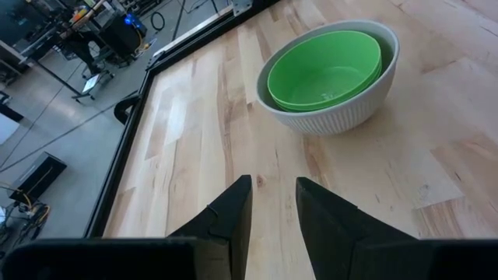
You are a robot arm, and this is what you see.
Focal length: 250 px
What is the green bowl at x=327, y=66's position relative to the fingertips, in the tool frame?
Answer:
3.4 inches right, 1.5 inches up and 9.3 inches forward to reach the green bowl at x=327, y=66.
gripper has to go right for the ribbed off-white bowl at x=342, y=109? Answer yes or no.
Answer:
Yes.
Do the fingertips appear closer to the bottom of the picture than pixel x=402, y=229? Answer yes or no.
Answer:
No.
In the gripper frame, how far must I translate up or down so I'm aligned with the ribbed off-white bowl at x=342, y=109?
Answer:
Target offset 0.3 inches up.
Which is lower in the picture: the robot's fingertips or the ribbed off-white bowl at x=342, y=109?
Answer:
In the picture, the robot's fingertips appear lower than the ribbed off-white bowl at x=342, y=109.
